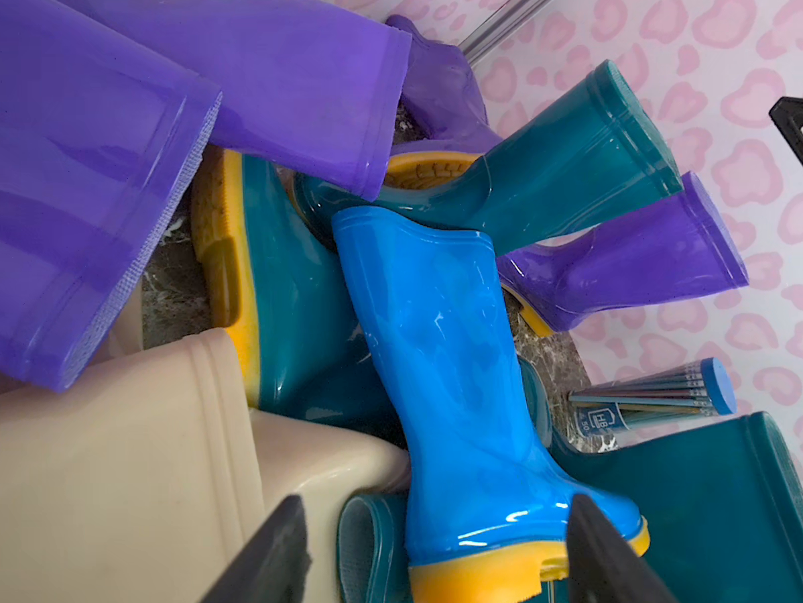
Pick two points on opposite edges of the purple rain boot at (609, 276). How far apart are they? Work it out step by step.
True size ≈ 27.5 cm
Endpoints: (522, 316), (725, 225)
Size in pixels = √((725 − 522)² + (316 − 225)²) = 222 px
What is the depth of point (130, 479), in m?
0.18
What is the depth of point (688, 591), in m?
0.36
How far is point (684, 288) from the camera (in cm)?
48.5
